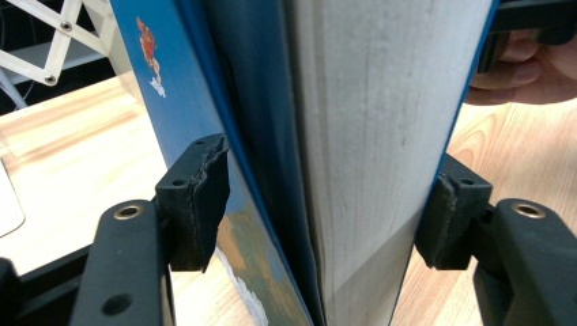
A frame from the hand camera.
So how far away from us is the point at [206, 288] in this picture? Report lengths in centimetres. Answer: I'd say 18.5 centimetres.
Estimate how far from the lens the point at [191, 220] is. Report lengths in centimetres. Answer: About 7.6 centimetres from the camera.
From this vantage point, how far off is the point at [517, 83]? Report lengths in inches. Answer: The camera is 6.3 inches from the point at [517, 83].
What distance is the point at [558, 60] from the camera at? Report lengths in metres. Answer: Estimated at 0.148 metres.
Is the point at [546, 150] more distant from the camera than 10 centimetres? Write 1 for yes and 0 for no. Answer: 1
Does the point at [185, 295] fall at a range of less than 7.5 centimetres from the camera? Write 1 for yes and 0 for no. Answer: 0
